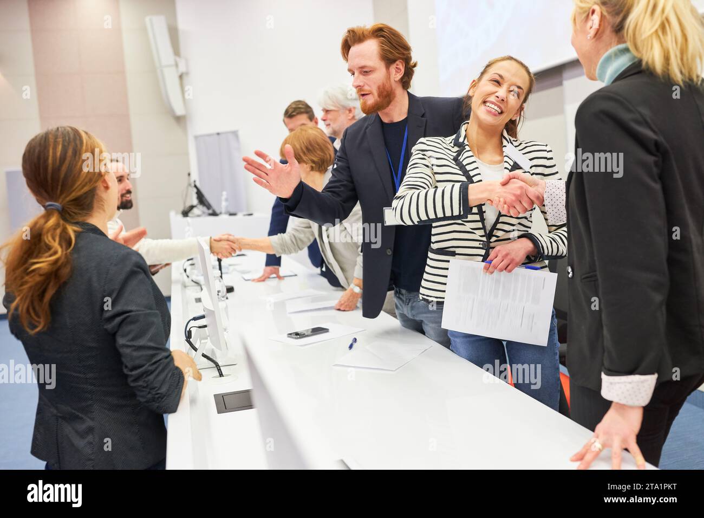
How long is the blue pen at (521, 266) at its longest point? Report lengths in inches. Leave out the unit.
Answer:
5.7
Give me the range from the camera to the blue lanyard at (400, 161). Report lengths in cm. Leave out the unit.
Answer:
252.3
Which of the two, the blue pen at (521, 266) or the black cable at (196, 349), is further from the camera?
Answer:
black cable
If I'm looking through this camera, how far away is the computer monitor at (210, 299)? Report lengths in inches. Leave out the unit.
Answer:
89.2
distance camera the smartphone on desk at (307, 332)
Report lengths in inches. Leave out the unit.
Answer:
99.4
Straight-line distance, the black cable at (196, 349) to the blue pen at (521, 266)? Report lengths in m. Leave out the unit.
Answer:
1.021
